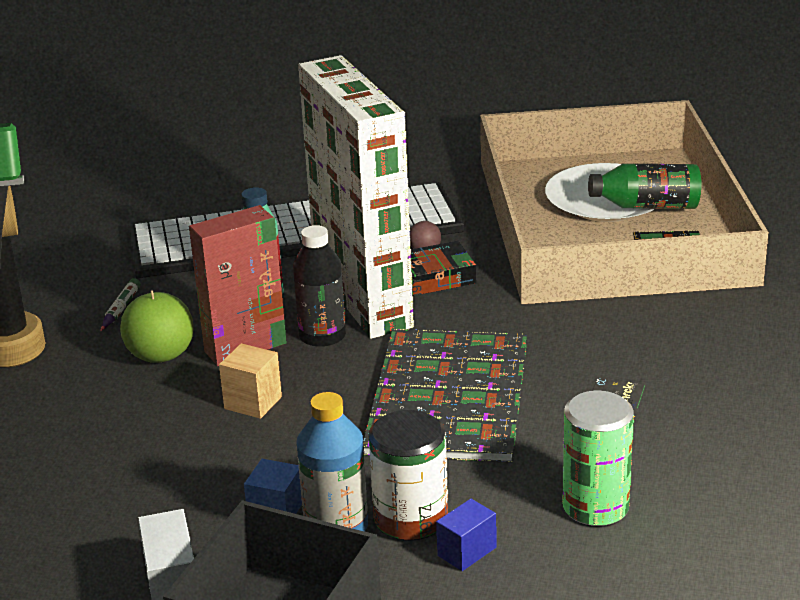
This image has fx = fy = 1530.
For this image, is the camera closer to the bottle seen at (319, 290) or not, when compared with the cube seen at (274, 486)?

No

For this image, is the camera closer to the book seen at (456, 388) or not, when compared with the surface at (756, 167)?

Yes

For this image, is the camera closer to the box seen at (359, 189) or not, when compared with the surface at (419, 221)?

Yes

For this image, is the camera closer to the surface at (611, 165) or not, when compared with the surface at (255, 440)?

No

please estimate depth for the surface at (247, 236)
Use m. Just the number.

1.73

